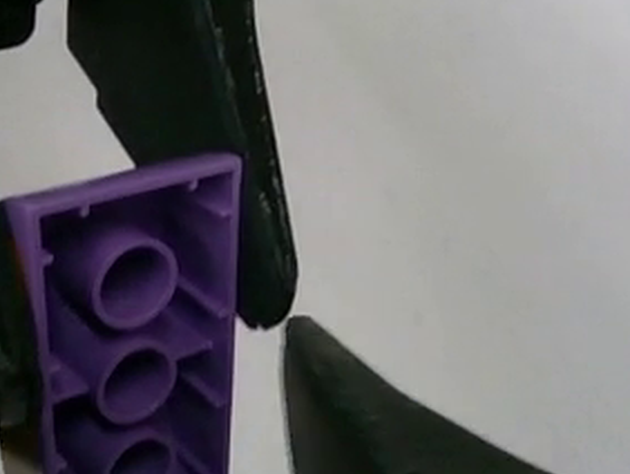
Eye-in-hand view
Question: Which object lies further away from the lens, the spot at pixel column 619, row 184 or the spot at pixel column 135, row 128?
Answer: the spot at pixel column 619, row 184

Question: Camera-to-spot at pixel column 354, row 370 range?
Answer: 12 centimetres

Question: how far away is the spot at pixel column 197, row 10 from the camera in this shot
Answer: 12 centimetres

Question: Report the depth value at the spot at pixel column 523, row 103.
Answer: 55 centimetres

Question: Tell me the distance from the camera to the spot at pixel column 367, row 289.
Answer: 49 centimetres

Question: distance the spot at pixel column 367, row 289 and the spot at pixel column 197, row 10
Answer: 38 centimetres

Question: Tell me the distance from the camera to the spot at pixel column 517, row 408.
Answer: 46 centimetres

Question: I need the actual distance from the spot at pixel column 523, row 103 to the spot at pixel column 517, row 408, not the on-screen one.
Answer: 19 centimetres

